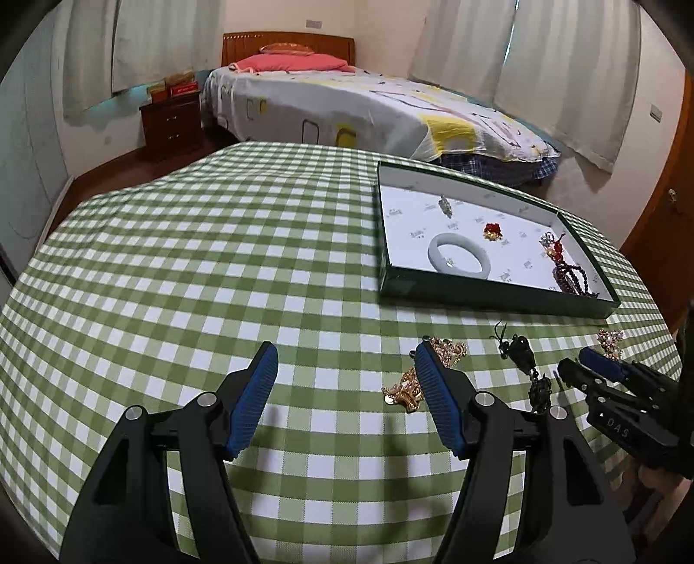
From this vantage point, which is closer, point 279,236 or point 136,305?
point 136,305

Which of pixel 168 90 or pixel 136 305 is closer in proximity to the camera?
pixel 136 305

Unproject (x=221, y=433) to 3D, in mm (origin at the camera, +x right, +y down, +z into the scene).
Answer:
(-36, 44, 62)

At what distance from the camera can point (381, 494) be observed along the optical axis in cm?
11.3

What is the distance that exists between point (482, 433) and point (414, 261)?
19.9cm

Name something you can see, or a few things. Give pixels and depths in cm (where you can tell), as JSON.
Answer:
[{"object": "gold chain", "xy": [408, 390]}, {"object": "table", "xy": [174, 269], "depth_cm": 20.5}, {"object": "green tray", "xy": [495, 300], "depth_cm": 20.7}]

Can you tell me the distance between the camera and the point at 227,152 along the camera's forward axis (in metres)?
0.445

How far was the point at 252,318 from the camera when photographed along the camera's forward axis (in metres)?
0.185

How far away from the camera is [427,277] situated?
192 millimetres

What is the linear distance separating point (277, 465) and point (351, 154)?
0.494 metres

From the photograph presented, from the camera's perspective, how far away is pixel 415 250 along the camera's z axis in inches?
10.24

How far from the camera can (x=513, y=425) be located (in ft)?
0.195

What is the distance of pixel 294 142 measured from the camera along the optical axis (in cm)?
84.7

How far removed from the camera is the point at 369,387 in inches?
6.35

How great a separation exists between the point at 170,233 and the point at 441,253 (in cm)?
28.8

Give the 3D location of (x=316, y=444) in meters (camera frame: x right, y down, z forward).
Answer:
(-0.017, 0.094, 0.132)

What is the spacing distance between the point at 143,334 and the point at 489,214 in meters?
0.433
